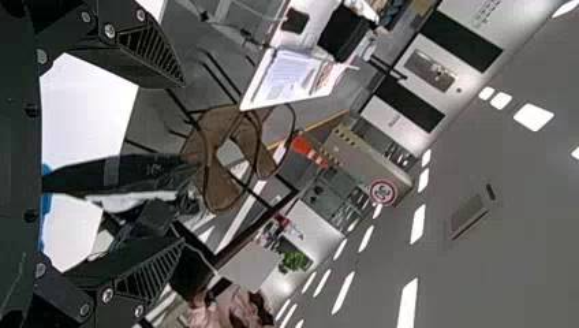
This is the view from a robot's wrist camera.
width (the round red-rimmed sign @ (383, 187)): 0.41 m.
